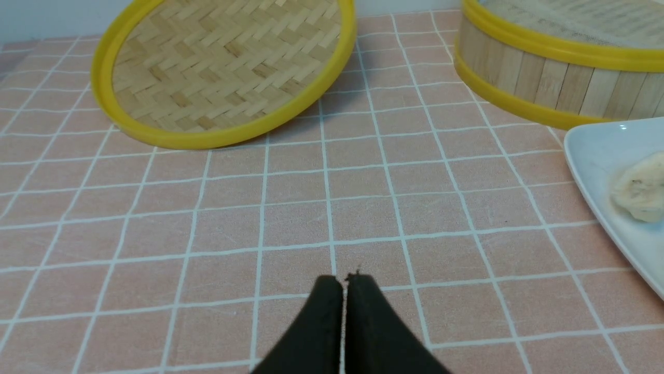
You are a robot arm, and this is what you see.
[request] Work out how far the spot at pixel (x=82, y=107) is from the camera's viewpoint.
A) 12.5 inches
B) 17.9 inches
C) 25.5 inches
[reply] B
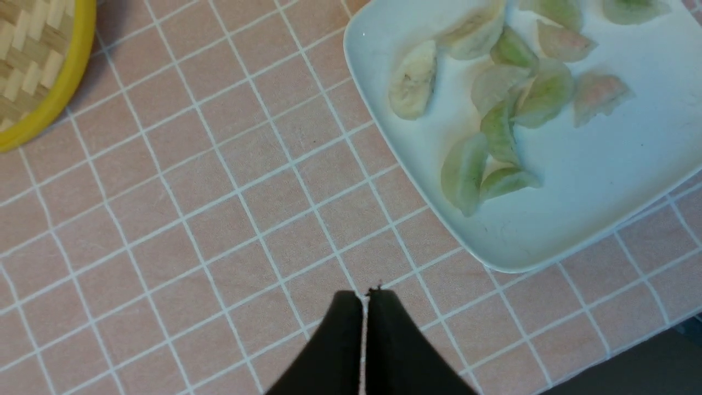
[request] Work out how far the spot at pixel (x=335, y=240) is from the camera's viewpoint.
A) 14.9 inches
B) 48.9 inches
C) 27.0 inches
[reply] A
